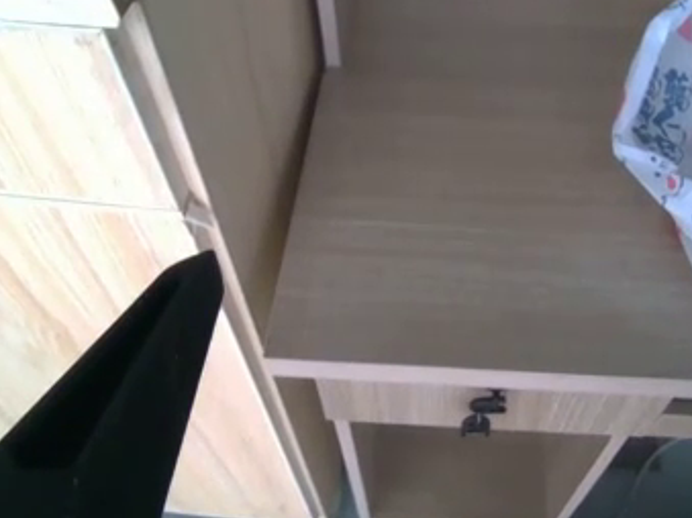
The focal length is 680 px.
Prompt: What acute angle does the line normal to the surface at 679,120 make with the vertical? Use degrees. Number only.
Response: 28

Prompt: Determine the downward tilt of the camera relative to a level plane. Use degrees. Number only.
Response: 53

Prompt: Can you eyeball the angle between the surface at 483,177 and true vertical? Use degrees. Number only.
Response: 90

